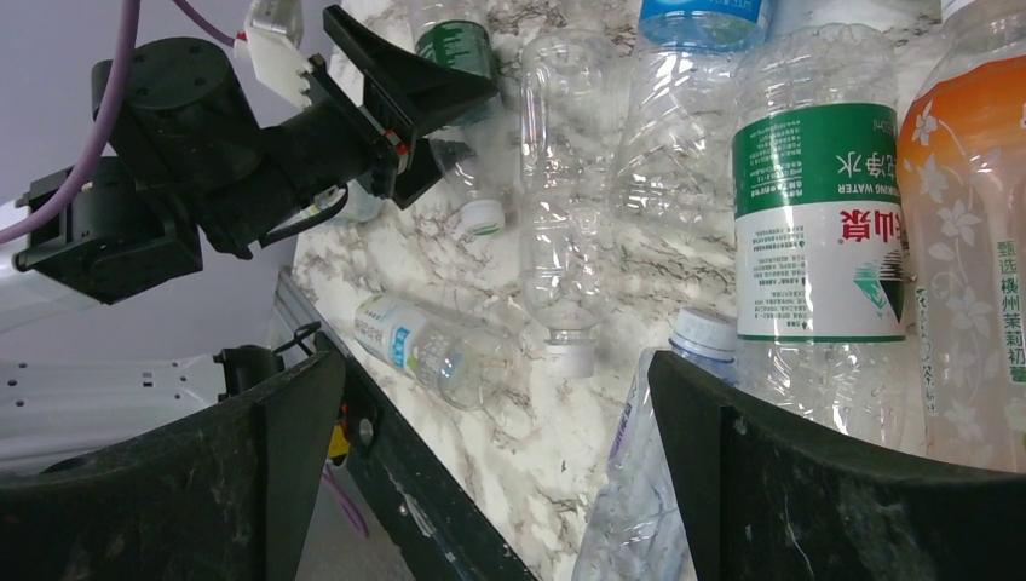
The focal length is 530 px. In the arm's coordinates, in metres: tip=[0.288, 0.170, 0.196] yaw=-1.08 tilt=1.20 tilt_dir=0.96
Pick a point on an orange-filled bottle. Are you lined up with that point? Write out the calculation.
Orange-filled bottle: pixel (969, 242)
Spot straight below the gripper: (728, 353)
Gap right in the picture ≈ 0.091 m
Gap up in the picture ≈ 0.035 m
Picture right, in the arm's axes = (cos(yaw), sin(yaw)) = (cos(-1.08), sin(-1.08)) = (0.471, -0.882)
Picture up, in the arm's axes = (-sin(yaw), cos(yaw)) = (0.882, 0.471)
Move = gap right × picture right + gap up × picture up = 0.091 × (0.471, -0.882) + 0.035 × (0.882, 0.471) = (0.074, -0.064) m
New position = tip + move = (0.288, 0.170) + (0.074, -0.064) = (0.362, 0.106) m
Length of the move = √(0.074² + (-0.064)²) = 0.098 m
Lined up (within 0.02 m)? 0.098 ≥ 0.02, so no
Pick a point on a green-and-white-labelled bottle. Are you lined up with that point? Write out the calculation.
Green-and-white-labelled bottle: pixel (823, 231)
Spot straight below the gripper: (728, 353)
Gap right in the picture ≈ 0.050 m
Gap up in the picture ≈ 0.046 m
Picture right, in the arm's axes = (cos(yaw), sin(yaw)) = (cos(-1.08), sin(-1.08)) = (0.471, -0.882)
Picture up, in the arm's axes = (-sin(yaw), cos(yaw)) = (0.882, 0.471)
Move = gap right × picture right + gap up × picture up = 0.050 × (0.471, -0.882) + 0.046 × (0.882, 0.471) = (0.064, -0.022) m
New position = tip + move = (0.288, 0.170) + (0.064, -0.022) = (0.352, 0.148) m
Length of the move = √(0.064² + (-0.022)²) = 0.068 m
Lined up (within 0.02 m)? 0.068 ≥ 0.02, so no
